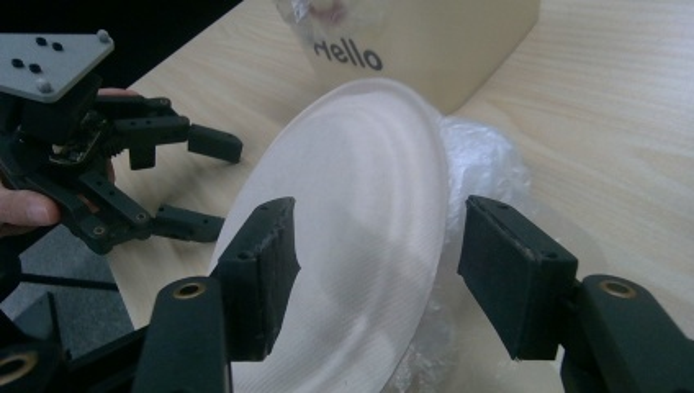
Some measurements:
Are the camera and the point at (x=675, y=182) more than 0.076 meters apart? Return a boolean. True
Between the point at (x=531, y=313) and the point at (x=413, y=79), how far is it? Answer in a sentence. The distance separating the point at (x=413, y=79) and the point at (x=531, y=313) is roughly 0.174 meters.
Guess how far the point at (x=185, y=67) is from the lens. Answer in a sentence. The point at (x=185, y=67) lies at roughly 0.442 meters from the camera.
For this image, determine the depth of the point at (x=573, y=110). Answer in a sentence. The z-distance from the camera to the point at (x=573, y=110) is 0.207 meters.
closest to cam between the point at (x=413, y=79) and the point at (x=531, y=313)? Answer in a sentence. Of the point at (x=413, y=79) and the point at (x=531, y=313), the shallower in depth is the point at (x=531, y=313).
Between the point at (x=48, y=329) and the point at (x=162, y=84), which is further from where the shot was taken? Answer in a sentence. Between the point at (x=162, y=84) and the point at (x=48, y=329), the more distant from the lens is the point at (x=48, y=329).
